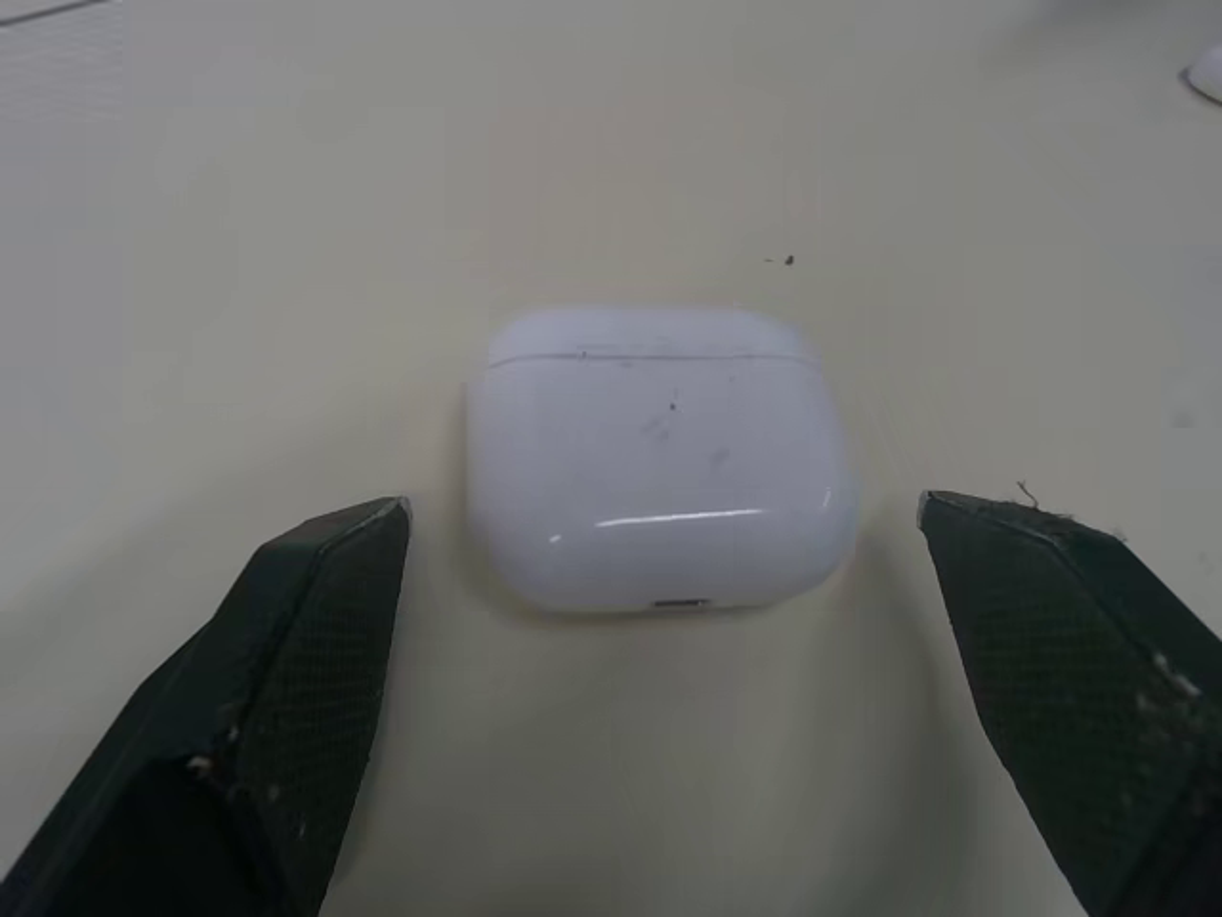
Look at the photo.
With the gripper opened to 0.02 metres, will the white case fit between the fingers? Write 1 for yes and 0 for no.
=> 0
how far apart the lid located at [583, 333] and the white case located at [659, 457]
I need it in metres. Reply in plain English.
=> Looks like 0.021 metres.
